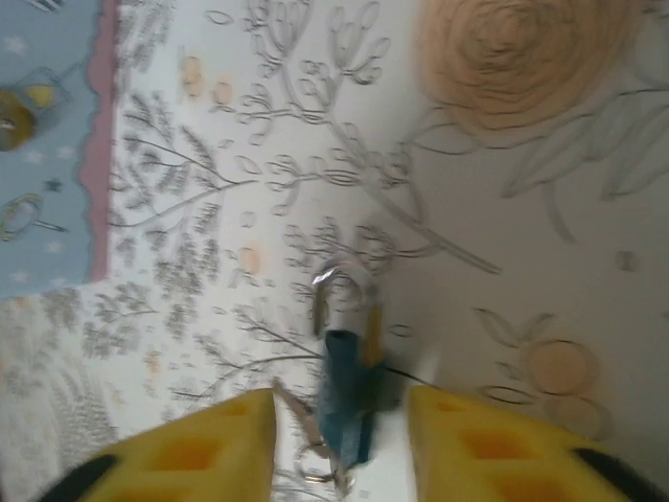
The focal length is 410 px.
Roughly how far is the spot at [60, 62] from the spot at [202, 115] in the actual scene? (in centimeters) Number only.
7

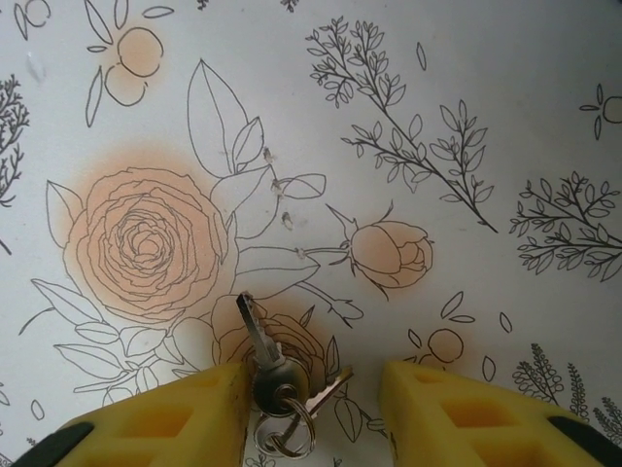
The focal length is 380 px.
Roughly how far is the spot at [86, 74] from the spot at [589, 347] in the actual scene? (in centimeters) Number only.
13

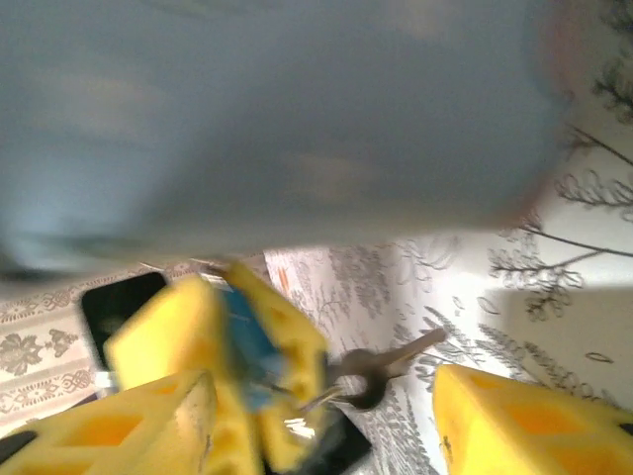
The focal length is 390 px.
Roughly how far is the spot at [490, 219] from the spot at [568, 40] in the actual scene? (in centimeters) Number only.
4

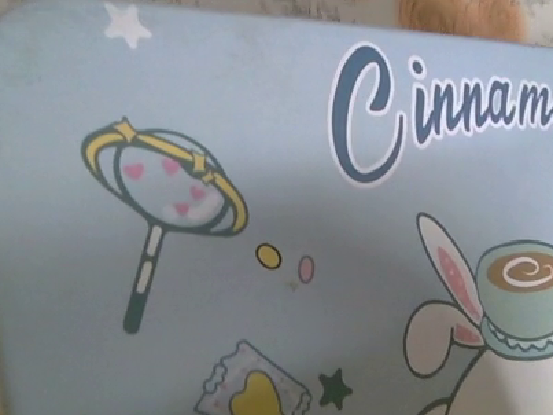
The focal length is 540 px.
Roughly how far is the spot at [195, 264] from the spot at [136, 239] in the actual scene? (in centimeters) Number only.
1

